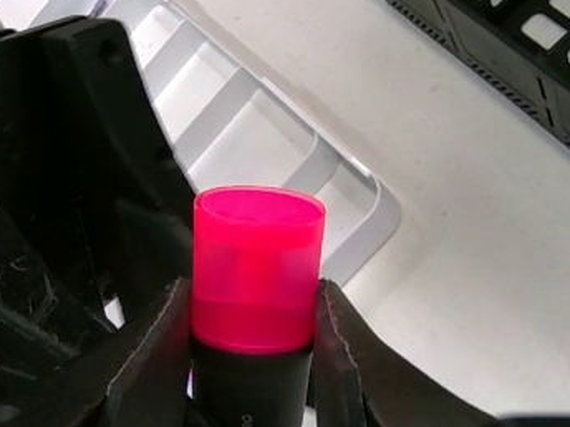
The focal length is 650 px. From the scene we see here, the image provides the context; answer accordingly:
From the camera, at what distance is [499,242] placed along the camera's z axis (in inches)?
15.22

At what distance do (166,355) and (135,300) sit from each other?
102 millimetres

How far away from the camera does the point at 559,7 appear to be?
0.413m

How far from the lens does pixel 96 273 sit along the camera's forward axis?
200mm

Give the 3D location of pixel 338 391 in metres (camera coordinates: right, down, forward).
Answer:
(0.007, 0.023, 0.085)

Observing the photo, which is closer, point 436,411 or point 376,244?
point 436,411

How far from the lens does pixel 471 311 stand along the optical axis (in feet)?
1.252

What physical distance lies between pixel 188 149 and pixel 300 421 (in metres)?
0.374

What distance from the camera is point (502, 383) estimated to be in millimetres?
362

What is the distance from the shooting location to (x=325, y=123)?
0.471 m

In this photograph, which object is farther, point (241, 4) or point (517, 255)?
point (241, 4)

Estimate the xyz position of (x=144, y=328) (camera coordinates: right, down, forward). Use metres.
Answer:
(-0.024, 0.020, 0.110)

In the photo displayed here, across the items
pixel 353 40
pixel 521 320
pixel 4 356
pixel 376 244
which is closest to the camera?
pixel 4 356

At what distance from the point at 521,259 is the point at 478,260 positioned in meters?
0.025

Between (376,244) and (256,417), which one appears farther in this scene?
(376,244)

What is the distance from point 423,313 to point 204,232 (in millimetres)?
289

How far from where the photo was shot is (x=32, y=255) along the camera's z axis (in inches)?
5.68

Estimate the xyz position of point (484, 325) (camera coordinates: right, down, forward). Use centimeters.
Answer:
(11.6, 6.5, 37.6)

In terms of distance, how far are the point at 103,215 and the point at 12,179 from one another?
0.092 ft

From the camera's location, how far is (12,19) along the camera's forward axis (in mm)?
701

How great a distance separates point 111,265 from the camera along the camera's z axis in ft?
0.642

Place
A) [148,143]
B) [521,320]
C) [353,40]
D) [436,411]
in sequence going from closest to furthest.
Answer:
[436,411], [148,143], [521,320], [353,40]
